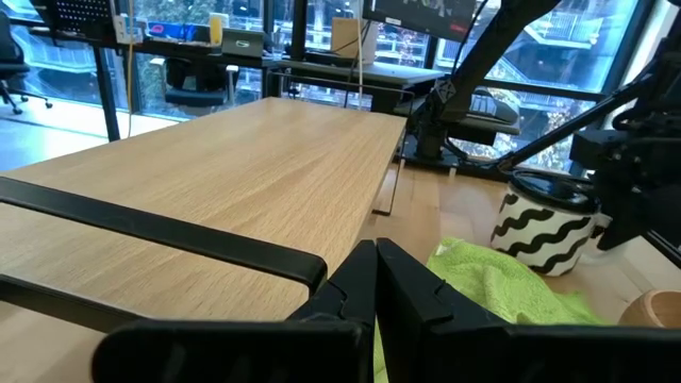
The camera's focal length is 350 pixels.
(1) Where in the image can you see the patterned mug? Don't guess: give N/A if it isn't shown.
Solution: (542, 222)
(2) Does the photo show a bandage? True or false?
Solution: false
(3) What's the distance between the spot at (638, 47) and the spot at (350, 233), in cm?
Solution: They're about 299 cm apart.
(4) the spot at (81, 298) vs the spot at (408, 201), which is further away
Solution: That would be the spot at (408, 201).
